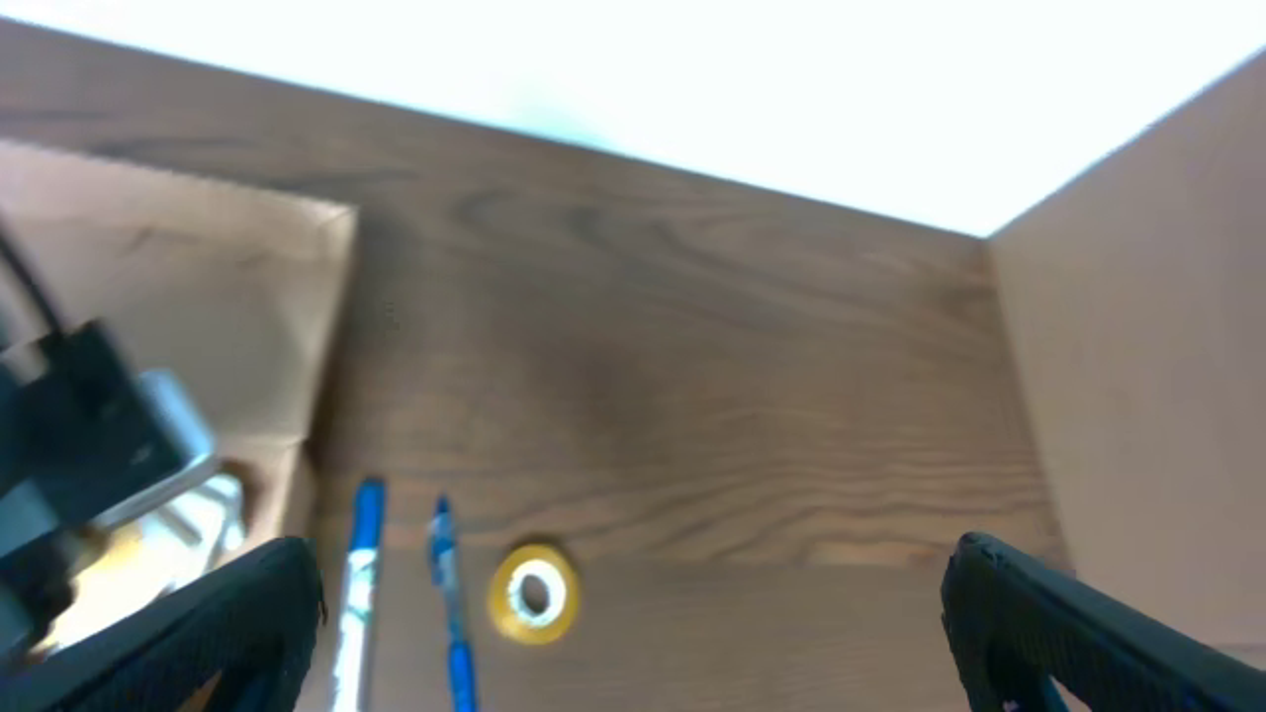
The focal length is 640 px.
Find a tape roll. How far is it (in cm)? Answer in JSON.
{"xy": [529, 623], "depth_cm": 38.9}
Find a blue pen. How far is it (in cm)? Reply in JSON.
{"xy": [442, 525], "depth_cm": 40.5}
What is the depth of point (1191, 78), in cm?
51.1
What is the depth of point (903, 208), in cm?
65.9
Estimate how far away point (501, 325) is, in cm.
47.7
